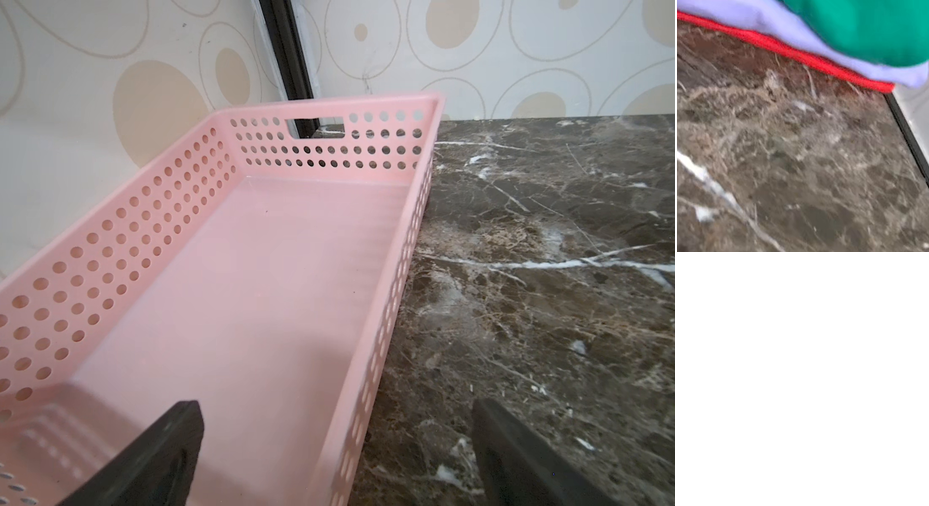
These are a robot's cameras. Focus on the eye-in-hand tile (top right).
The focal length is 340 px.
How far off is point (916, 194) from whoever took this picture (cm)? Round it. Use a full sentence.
Along the camera's viewing axis, point (916, 194) is 25 centimetres out.
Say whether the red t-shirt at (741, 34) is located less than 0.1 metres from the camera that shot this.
No.
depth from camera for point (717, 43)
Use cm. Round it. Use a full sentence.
The depth of point (717, 43) is 22 centimetres.
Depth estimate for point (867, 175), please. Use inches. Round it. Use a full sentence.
Point (867, 175) has a depth from the camera of 9 inches.
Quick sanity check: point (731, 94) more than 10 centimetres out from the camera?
Yes.
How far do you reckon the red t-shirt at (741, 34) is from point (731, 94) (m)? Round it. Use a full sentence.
The distance from the red t-shirt at (741, 34) to point (731, 94) is 0.04 metres.
